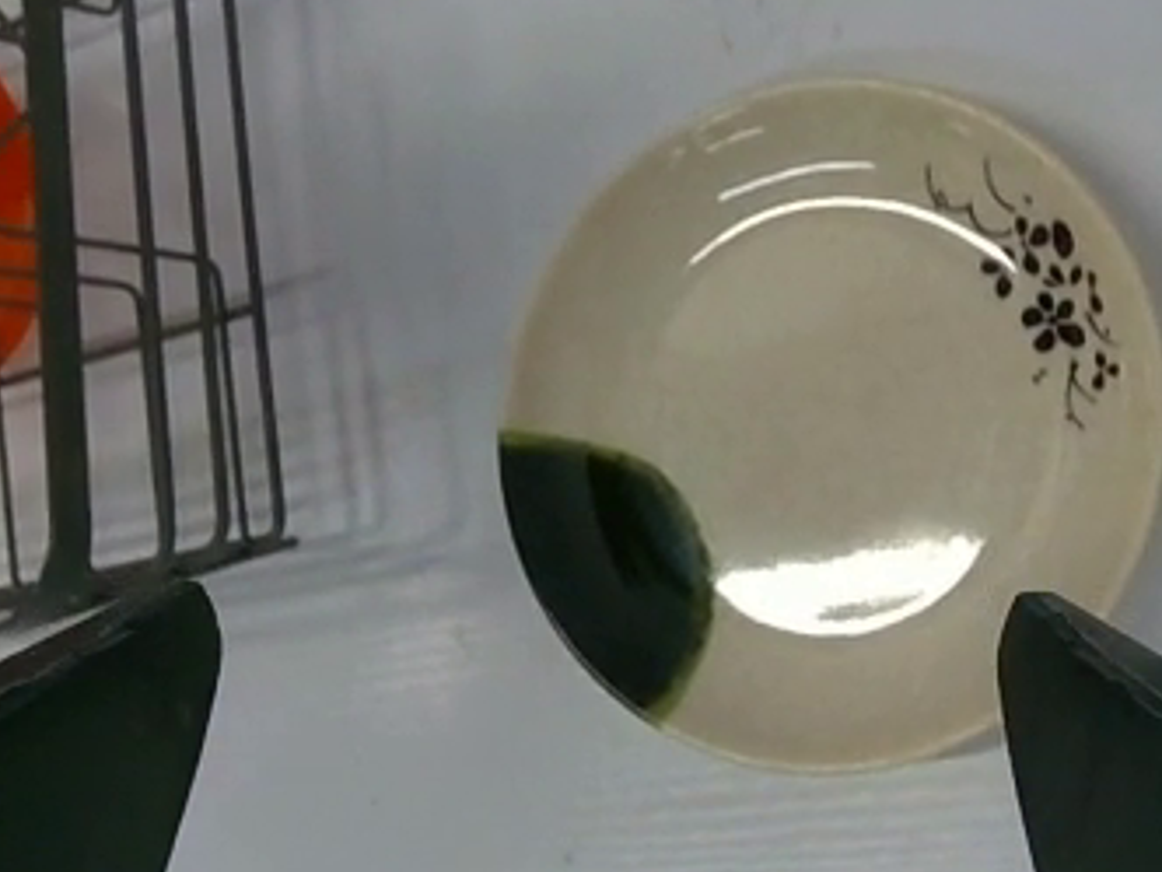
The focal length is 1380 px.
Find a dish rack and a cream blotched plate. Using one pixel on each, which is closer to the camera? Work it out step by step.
Dish rack: pixel (99, 8), depth ≈ 42.8 cm
Cream blotched plate: pixel (838, 400), depth ≈ 31.7 cm
Depths: 31.7 < 42.8
Closer: cream blotched plate
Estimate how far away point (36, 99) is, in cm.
38.1
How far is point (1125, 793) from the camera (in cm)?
11.0
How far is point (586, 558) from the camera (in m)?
0.330
